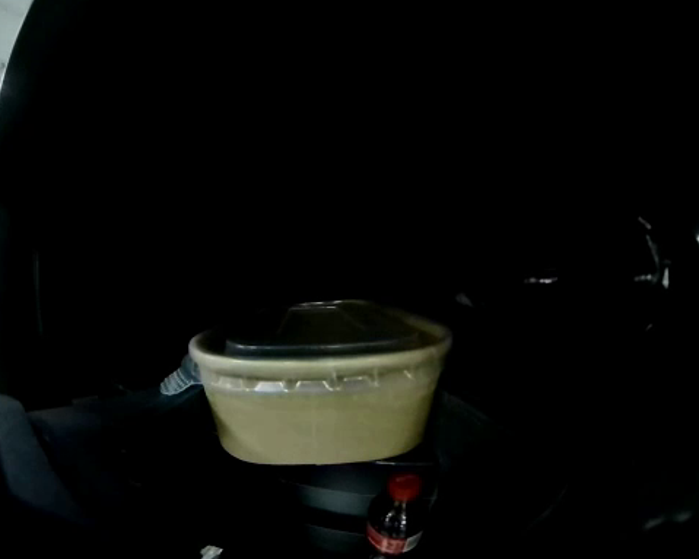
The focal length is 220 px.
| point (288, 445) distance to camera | 0.062 meters. |
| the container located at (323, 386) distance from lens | 0.065 meters. |
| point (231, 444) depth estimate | 0.060 meters. |
